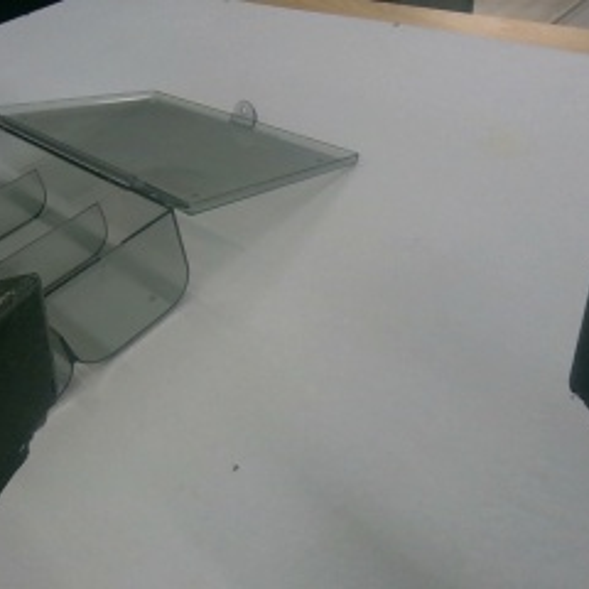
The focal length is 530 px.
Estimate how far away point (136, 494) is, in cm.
17.0
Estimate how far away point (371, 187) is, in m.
0.28
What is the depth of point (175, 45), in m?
0.46
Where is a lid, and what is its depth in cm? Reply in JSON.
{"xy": [190, 153], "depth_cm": 32.3}
